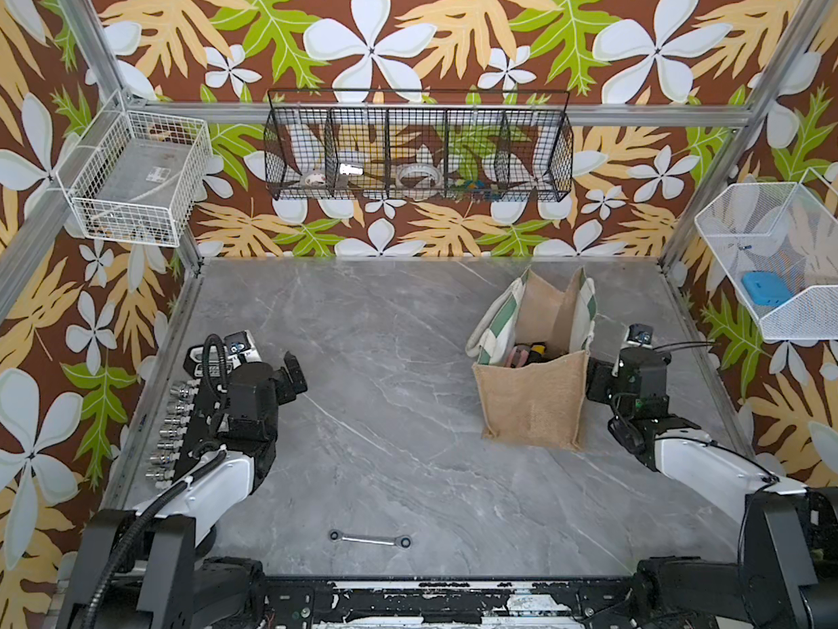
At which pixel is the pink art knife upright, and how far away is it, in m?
(519, 357), 0.997 m
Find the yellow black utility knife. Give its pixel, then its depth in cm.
(536, 352), 101.9 cm
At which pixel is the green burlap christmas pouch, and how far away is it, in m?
(544, 406), 0.868 m
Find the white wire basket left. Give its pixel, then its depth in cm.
(137, 177), 86.6 cm
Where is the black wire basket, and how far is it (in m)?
(389, 144), 0.981 m
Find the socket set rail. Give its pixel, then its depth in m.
(164, 460), 0.891 m
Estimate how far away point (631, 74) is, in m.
0.907
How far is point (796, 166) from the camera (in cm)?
86.0
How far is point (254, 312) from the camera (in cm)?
112.8
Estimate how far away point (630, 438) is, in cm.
67.5
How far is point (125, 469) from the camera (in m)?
0.942
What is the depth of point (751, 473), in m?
0.515
